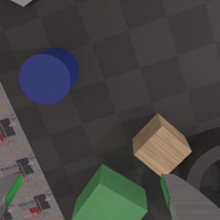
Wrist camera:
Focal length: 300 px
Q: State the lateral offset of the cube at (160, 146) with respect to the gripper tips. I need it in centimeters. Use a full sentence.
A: Measured sideways from the fingers, the position of the cube at (160, 146) is 6.3 cm to the right.
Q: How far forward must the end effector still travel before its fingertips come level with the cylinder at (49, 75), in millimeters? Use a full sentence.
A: The along-axis distance from the fingertips to the cylinder at (49, 75) works out to 135 mm.
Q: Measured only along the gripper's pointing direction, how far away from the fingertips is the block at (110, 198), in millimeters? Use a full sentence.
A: Moving straight along its axis, the tool tip reaches the level of the block at (110, 198) after 154 mm.
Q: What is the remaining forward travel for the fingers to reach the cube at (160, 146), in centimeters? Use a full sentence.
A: The approach depth from the fingertips to the cube at (160, 146) is about 15.1 cm.
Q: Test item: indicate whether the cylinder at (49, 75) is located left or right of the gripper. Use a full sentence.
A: Horizontally, the cylinder at (49, 75) is offset from the gripper to the left.
